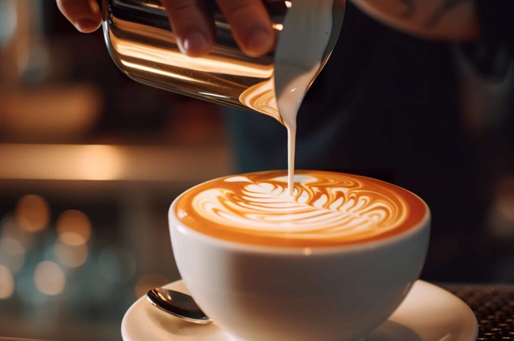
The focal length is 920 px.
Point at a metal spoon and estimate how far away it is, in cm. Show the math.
Location: (177, 305)
Edge pixels: (148, 292), (211, 321)
Size in pixels = √((211 − 148)² + (321 − 292)²) = 69 px
Actual size ≈ 3.2 cm
Depth = focal length × actual size ÷ size in pixels = 920 × 3.2 ÷ 69 = 42.7 cm
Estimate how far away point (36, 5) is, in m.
0.61
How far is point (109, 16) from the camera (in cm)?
40.4
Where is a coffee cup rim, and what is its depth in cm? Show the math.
Location: (301, 250)
Edge pixels: (170, 227), (429, 227)
Size in pixels = 429 − 170 = 259 px
Actual size ≈ 9.9 cm
Depth = focal length × actual size ÷ size in pixels = 920 × 9.9 ÷ 259 = 35.2 cm
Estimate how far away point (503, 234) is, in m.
0.58
